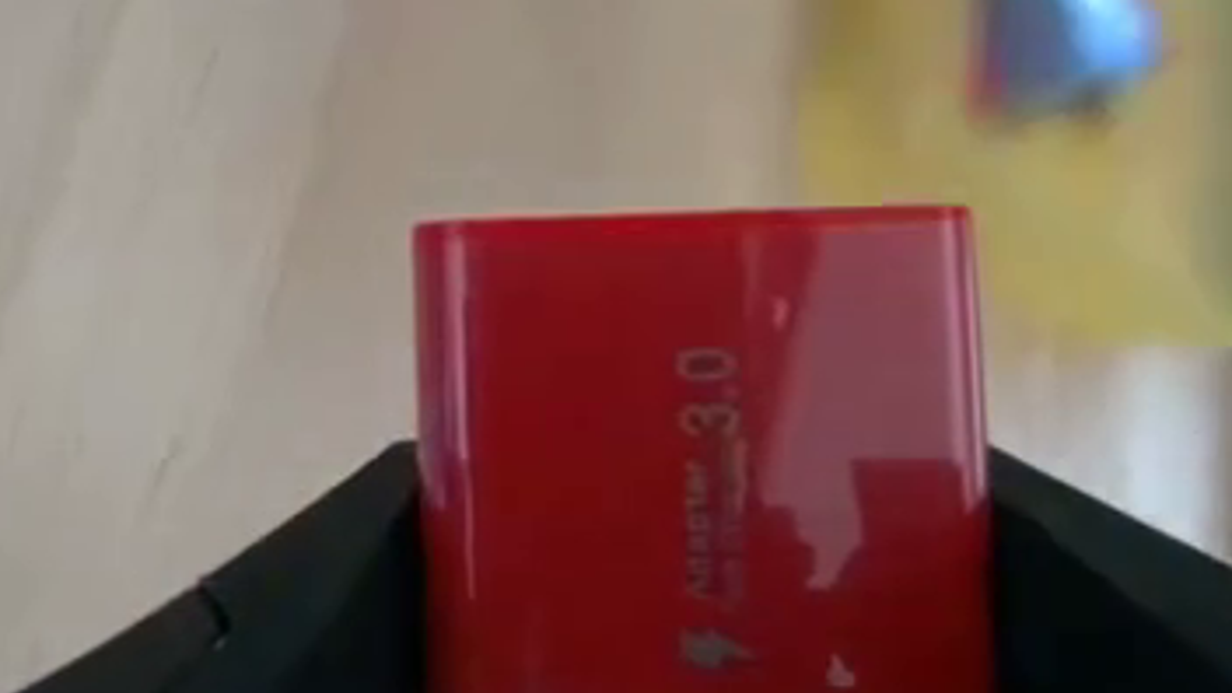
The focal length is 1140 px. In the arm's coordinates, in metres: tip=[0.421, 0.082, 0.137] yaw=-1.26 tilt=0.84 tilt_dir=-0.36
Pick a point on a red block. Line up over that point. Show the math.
Red block: at (705, 547)
Where the gripper would land: (707, 490)
Gap right in the image ~ -0.014 m
Gap up in the image ~ -0.006 m
Image right, in the arm's axes = (cos(yaw), sin(yaw)) = (cos(-1.26), sin(-1.26)) = (0.306, -0.952)
Image up, in the arm's axes = (-sin(yaw), cos(yaw)) = (0.952, 0.306)
Move = gap right * image right + gap up * image up = -0.014 * (0.306, -0.952) + (-0.006) * (0.952, 0.306) = (-0.010, 0.011) m
New position = tip + move = (0.421, 0.082) + (-0.010, 0.011) = (0.411, 0.093) m
Distance to move = sqrt((-0.010)**2 + 0.011**2) = 0.015 m
Lined up before moving (within 0.02 m)? 0.015 < 0.02, so yes
